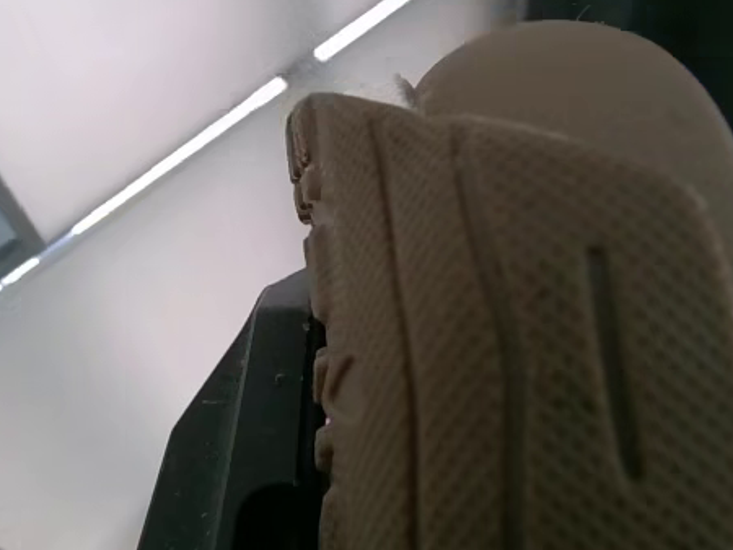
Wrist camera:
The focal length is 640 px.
What is the distance between the camera and pixel column 390, row 145? Give it in centimeters. Reply in plain English.
Answer: Roughly 6.6 cm from the viewpoint.
Which is at a greater distance from the camera, pixel column 12, row 200 or pixel column 396, row 432? Reply in plain English.
Answer: Pixel column 12, row 200 is the more distant one.
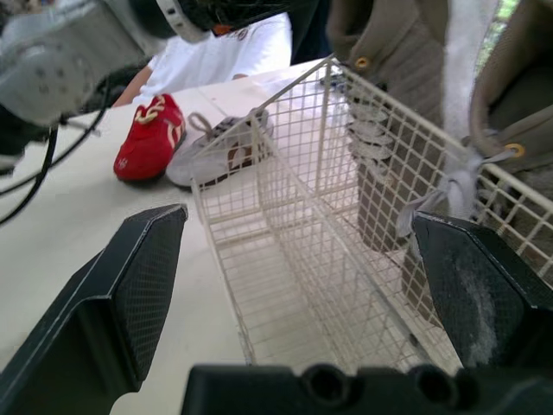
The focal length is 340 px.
What is the distance between the camera and pixel column 138, row 257? Give it in centimeters. Reply in plain English.
Answer: Roughly 6.7 cm from the viewpoint.
Which is at a greater distance from the camera, pixel column 170, row 88 or pixel column 83, row 74? Reply in plain English.
Answer: Pixel column 170, row 88 is the more distant one.
